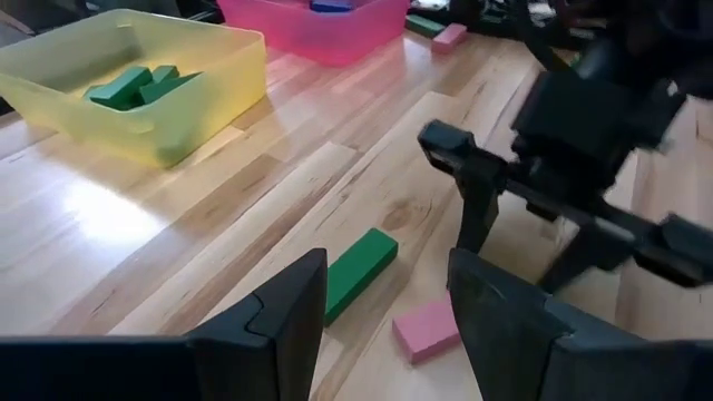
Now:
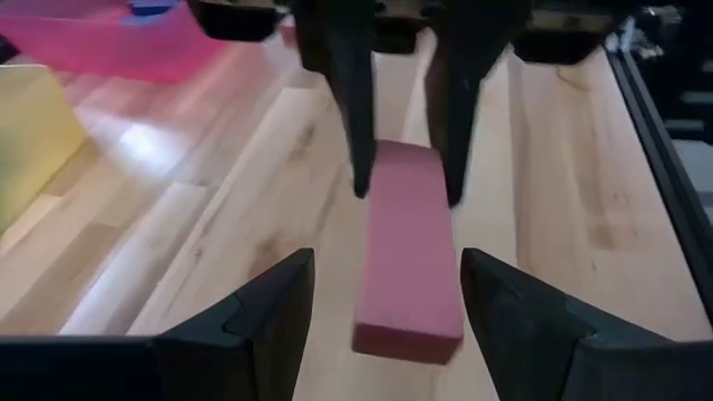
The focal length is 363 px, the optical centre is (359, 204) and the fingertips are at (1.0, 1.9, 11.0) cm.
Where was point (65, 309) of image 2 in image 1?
[238, 210]
